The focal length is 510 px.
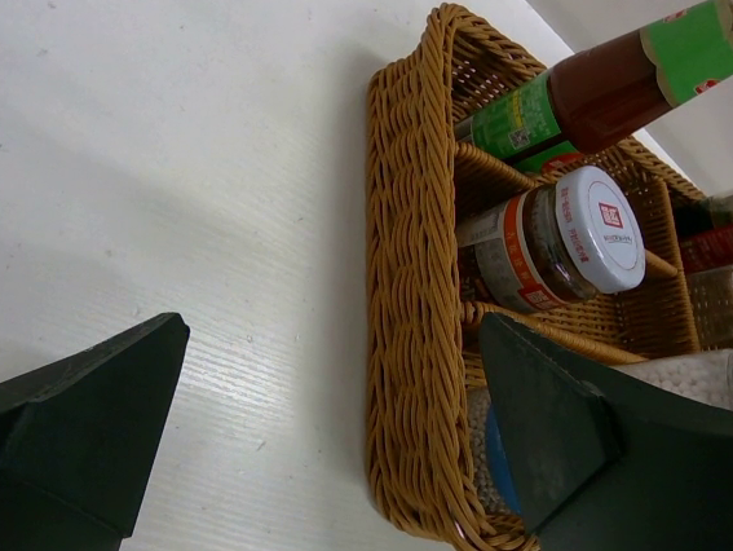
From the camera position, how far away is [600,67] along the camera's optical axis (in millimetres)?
249

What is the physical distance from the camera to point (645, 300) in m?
0.413

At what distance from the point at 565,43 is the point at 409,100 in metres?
0.390

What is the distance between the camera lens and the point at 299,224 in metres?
0.254

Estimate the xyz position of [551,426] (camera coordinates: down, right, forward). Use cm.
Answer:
(2.9, 3.6, 9.9)

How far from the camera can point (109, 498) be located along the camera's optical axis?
0.103 meters

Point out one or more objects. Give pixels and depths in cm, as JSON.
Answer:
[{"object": "jar", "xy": [563, 242], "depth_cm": 23.0}, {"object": "green-red bottle", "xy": [601, 87], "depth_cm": 24.9}]

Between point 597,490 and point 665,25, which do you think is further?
point 665,25

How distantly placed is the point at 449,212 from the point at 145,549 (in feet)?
0.586

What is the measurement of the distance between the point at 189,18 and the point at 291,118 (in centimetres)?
7.0

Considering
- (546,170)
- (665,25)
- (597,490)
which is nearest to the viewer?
(597,490)

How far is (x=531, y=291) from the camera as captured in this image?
24.7 centimetres

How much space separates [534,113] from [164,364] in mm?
226

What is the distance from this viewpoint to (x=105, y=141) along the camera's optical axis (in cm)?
20.3

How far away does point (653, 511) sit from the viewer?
6.8 cm

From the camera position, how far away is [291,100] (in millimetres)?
274

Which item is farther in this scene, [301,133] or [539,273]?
[301,133]

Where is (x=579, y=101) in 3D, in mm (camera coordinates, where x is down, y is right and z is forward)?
(-88, 108, 256)
